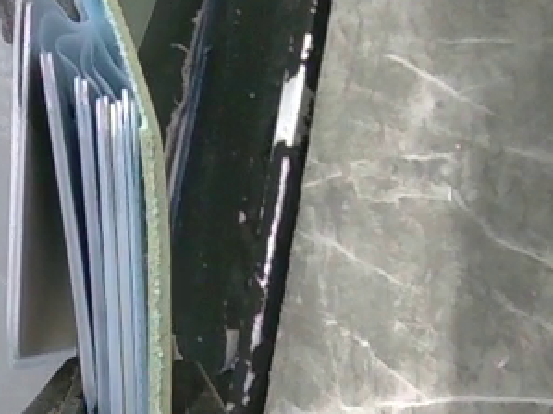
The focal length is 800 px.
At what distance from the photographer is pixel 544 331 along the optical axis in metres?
0.248

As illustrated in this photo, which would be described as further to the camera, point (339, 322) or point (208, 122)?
point (208, 122)

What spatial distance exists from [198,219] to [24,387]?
0.451 ft

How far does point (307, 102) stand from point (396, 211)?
0.222 ft

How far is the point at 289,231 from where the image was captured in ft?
1.053

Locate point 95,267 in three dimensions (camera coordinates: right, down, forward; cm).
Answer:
(-2.7, 0.9, 11.5)

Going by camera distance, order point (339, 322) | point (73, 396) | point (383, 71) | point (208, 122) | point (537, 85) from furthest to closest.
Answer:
point (208, 122) > point (383, 71) > point (339, 322) > point (537, 85) > point (73, 396)

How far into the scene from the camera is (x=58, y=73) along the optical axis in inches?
4.68

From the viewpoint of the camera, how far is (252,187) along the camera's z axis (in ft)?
1.113

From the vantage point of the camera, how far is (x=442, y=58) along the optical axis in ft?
0.979

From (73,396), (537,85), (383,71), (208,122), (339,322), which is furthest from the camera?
(208,122)

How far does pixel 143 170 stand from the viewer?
0.371 ft

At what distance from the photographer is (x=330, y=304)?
0.299 meters

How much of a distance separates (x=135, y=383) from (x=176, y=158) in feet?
0.863

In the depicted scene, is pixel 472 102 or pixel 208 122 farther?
pixel 208 122

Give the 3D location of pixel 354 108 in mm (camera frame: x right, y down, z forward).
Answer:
(28, -37, 318)

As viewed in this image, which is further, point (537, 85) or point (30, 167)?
point (537, 85)

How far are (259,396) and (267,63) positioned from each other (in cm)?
14.2

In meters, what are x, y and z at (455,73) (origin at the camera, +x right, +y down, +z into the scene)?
(0.060, -0.046, 0.294)

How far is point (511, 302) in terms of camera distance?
0.842 feet

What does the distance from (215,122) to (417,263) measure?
4.96 inches

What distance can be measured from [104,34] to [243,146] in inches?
8.86

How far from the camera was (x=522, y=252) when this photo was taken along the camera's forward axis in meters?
0.259
